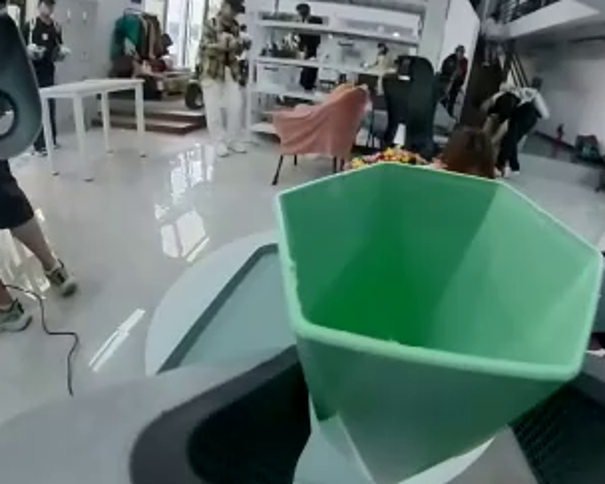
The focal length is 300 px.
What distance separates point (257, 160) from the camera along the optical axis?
301.7cm

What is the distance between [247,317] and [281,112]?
2.18 metres

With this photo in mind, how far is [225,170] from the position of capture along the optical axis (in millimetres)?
2776

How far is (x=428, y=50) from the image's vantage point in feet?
9.20

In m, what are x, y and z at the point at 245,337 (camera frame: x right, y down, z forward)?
(-0.072, 0.116, 0.381)

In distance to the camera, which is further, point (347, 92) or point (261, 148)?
point (261, 148)

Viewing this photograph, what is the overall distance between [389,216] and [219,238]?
183.0cm

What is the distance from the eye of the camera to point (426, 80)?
172.9cm

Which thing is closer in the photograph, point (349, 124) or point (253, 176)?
point (349, 124)

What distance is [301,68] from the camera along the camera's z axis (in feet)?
11.17

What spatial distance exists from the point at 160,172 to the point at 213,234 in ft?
3.97

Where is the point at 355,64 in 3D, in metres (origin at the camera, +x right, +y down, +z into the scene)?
(0.491, -1.985, 3.008)

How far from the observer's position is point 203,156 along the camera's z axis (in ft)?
10.07

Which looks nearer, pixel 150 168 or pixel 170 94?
pixel 150 168

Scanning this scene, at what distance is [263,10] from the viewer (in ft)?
10.63

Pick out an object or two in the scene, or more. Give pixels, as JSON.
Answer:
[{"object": "cup", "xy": [438, 311]}]

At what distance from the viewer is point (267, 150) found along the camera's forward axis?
3.34 meters

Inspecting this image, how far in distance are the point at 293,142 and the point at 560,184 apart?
361.2 cm
